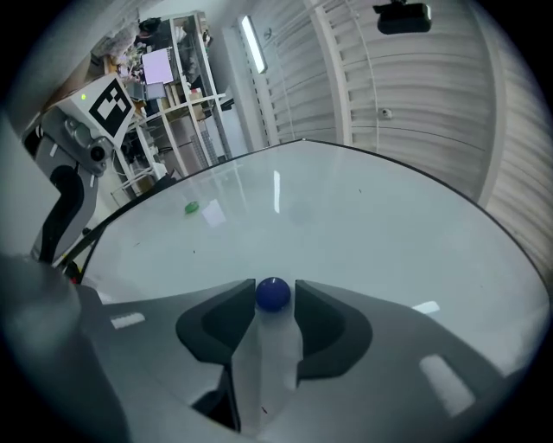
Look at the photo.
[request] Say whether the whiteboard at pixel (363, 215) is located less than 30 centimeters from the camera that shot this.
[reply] Yes
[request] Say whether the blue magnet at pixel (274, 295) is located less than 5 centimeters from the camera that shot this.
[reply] No
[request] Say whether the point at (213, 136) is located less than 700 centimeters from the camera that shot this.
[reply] Yes
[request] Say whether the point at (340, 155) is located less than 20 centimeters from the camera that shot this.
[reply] No
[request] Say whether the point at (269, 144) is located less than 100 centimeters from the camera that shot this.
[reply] No
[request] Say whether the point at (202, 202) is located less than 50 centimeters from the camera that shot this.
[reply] Yes
